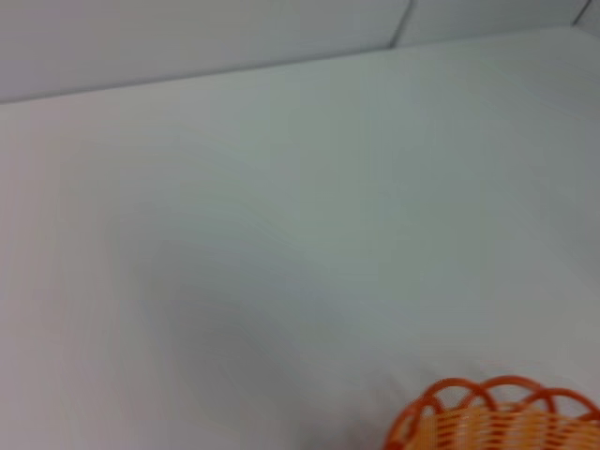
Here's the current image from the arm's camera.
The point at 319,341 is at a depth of 32.0 cm.
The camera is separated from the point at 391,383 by 31.4 cm.
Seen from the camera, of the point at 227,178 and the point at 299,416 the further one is the point at 227,178.
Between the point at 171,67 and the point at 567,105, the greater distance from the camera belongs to the point at 567,105.
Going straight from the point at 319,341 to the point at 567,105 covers 43.1 cm.
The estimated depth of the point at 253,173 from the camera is 39.6 cm.
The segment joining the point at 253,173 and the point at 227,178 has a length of 2.0 cm.
